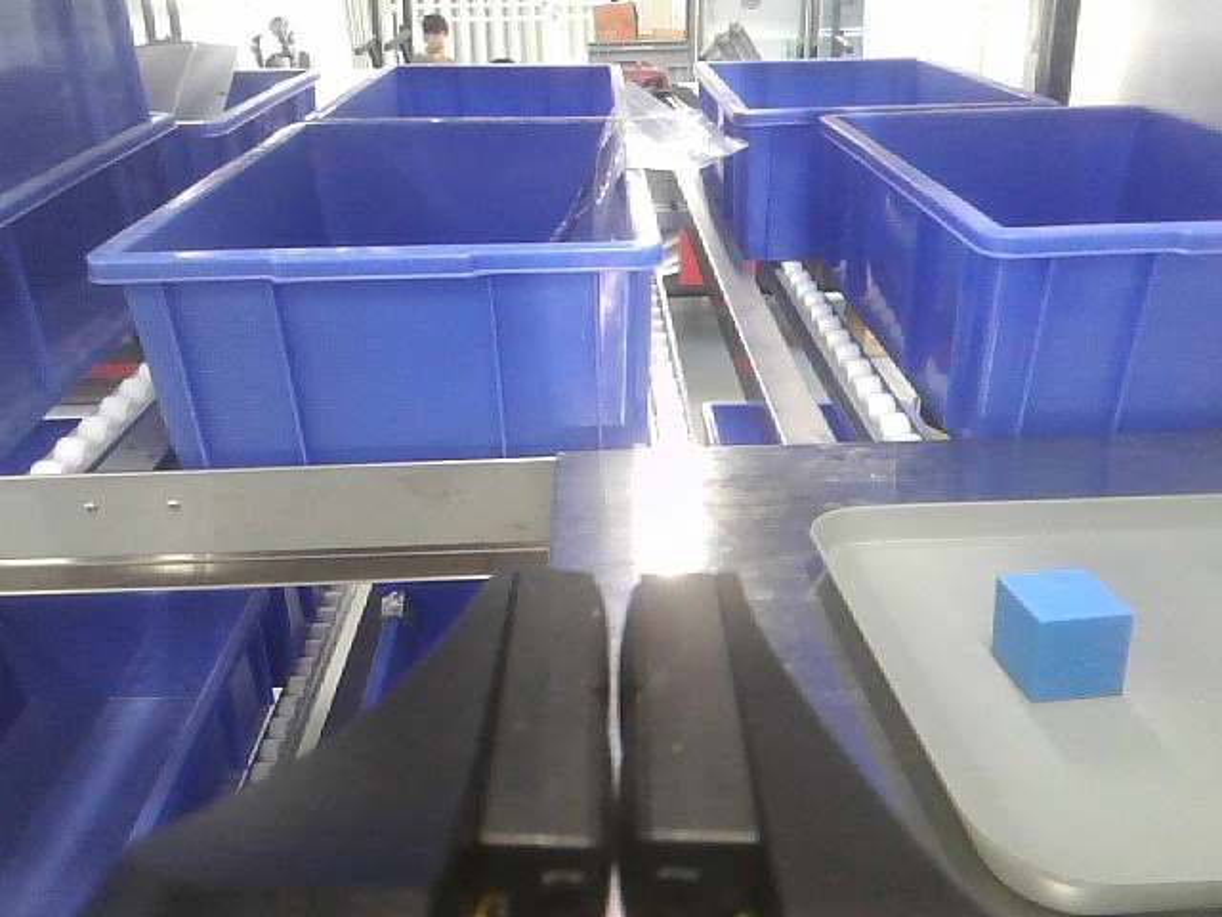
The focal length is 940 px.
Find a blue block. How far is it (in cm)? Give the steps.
Pixel: (1062, 629)
Opposite edges: (1062, 570), (1062, 698)
Size in the image = 698 - 570 = 128 px
True size ≈ 4.8 cm
Depth = focal length · true size / size in the image = 940 · 4.8 / 128 = 35.2 cm
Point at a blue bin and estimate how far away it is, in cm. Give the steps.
Pixel: (430, 297)
Opposite edges: (128, 298), (649, 280)
Size in the image = √((649 - 128)² + (298 - 280)²) = 521 px
True size ≈ 31.9 cm
Depth = focal length · true size / size in the image = 940 · 31.9 / 521 = 57.6 cm
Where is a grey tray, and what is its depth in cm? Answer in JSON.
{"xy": [1089, 801], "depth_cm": 30.6}
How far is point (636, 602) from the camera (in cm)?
11.1
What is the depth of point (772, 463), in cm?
58.8
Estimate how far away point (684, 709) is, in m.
0.088
